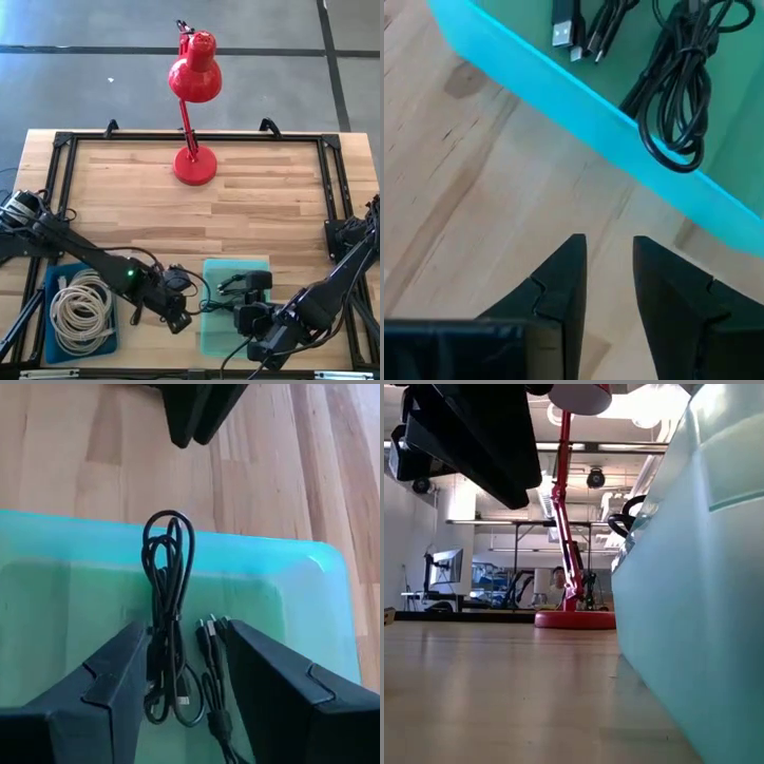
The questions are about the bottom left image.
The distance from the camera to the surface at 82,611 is 25.0 centimetres.
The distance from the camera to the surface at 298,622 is 30.2 centimetres.
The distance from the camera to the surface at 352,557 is 33.9 centimetres.
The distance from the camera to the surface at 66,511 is 26.6 centimetres.
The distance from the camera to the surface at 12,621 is 23.3 centimetres.
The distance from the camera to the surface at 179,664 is 21.9 centimetres.
